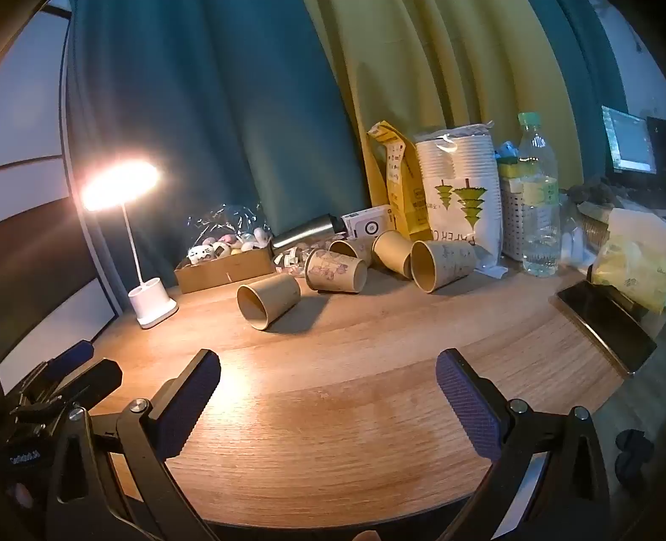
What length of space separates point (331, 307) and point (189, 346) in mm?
244

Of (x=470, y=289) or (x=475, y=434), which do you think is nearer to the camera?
(x=475, y=434)

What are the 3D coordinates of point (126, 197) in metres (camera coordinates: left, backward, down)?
(0.416, -0.392, -0.151)

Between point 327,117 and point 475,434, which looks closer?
point 475,434

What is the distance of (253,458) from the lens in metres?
0.181

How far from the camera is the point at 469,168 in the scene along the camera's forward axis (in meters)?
0.323

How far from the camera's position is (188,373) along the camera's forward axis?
0.081m

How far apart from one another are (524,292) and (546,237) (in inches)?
3.67

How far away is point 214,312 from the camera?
0.466 metres

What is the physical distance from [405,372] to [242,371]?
0.197 meters

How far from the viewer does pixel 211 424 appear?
0.221m

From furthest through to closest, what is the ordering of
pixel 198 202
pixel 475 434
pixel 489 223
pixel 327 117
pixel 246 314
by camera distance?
pixel 198 202
pixel 327 117
pixel 246 314
pixel 489 223
pixel 475 434

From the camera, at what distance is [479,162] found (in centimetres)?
31.1

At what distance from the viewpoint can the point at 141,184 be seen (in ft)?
1.319

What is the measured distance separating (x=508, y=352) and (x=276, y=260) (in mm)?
448

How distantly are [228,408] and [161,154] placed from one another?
63.1cm

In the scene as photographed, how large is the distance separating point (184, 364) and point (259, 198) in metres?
0.444

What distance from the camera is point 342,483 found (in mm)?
149

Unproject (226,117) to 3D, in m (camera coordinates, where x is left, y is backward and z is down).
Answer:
(0.270, -0.545, -0.394)

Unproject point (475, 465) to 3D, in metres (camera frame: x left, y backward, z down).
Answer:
(-0.107, -0.132, 0.144)

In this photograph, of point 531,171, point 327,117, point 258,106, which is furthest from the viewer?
point 327,117

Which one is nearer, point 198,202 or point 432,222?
point 432,222

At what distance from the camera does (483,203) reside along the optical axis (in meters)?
0.329
